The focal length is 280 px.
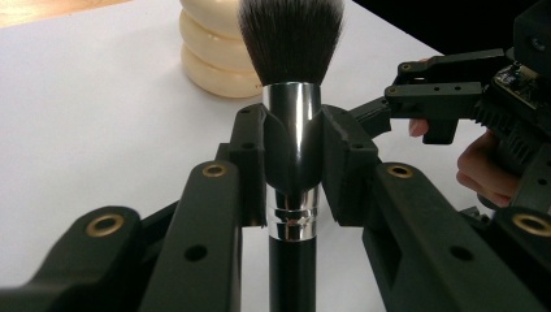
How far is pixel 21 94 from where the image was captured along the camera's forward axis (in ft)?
0.780

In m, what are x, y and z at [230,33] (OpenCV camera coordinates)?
(-0.036, -0.100, 0.227)

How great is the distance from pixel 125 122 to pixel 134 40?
12.2 cm

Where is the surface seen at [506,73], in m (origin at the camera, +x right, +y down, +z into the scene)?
(0.125, -0.045, 0.151)

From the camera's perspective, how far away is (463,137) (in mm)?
337

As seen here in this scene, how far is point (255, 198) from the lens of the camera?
0.084 meters

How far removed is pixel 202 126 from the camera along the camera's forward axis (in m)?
0.258

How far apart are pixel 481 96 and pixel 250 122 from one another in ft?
0.454

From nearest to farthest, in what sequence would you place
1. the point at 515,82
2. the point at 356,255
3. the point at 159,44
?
the point at 515,82 → the point at 356,255 → the point at 159,44

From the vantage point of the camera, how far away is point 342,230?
22.7cm

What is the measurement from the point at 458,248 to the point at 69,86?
0.310 metres

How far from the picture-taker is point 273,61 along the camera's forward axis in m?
0.099

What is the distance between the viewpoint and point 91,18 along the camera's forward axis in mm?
317

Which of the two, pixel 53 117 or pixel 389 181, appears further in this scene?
pixel 53 117

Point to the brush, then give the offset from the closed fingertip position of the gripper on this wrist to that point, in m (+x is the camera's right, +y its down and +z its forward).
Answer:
(291,130), offset (0.001, -0.004, -0.008)

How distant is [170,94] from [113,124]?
0.196 feet

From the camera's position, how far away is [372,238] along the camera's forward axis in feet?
0.257
